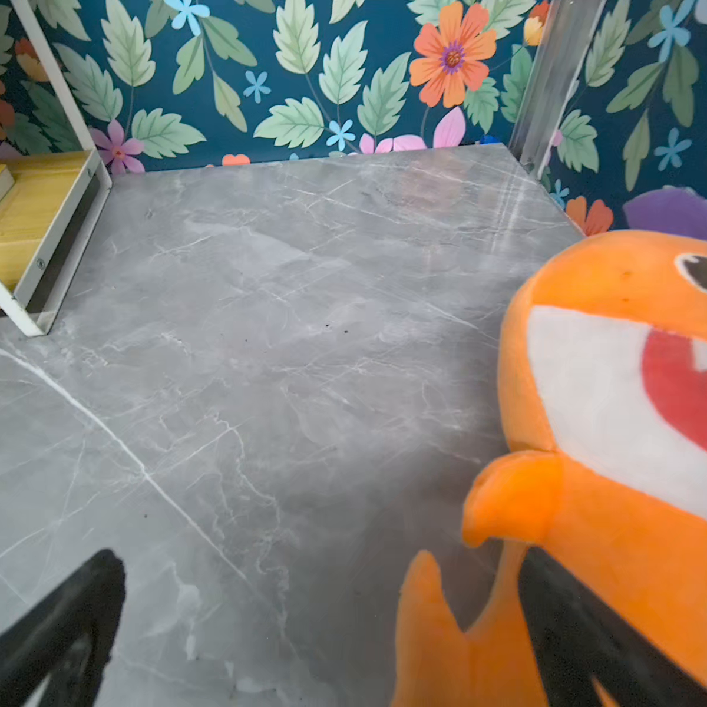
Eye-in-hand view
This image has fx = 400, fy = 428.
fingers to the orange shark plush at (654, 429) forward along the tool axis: 4.1 centimeters.
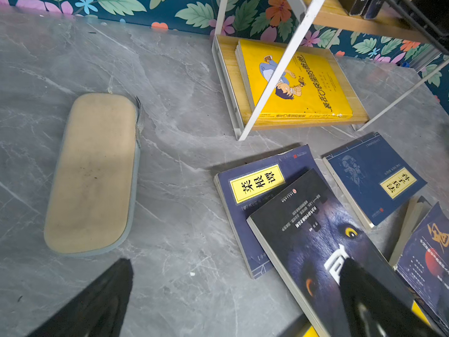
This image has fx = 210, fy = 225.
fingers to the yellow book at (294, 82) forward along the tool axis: 33.7 centimeters.
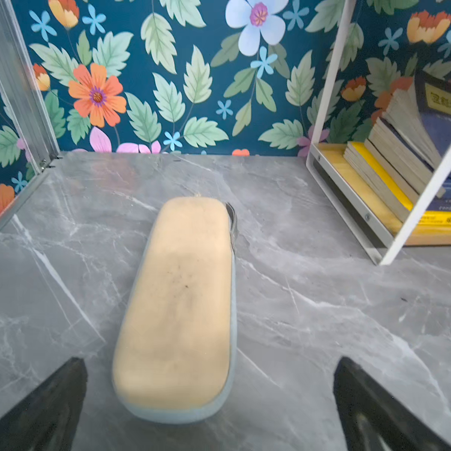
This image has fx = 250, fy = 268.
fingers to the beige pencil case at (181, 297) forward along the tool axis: 6.9 centimeters.
